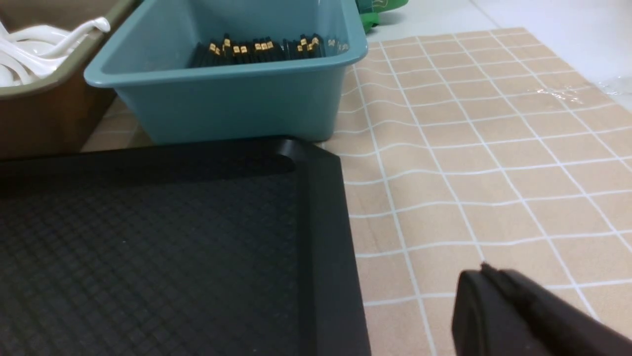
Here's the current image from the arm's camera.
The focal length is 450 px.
- what is distance of the surface at (368, 321) to the camera
Report lengths in centimeters. Just the number.
= 27.4
- Is the black tray at (325, 238) further away from the camera than the surface at (261, 147)?
= No
- need distance the black tray at (325, 238) to the surface at (487, 125)
Report lengths in centimeters. Just the number.
= 23.1
- Guess how far the surface at (500, 152) is from the lens. Report lengths in centimeters. Just the number.
= 39.9
- What is the distance between the surface at (498, 236) and the surface at (203, 49), measured point to point in centimeters? Just the number.
= 45.0
- the depth at the surface at (498, 236) in centimeters? Just the number.
= 32.2
- What's the z-distance of the surface at (597, 81) from the camera in centimeters? Just the number.
= 48.5
- How much distance separates the camera from the surface at (203, 49) in centimeters? Just the number.
= 59.4
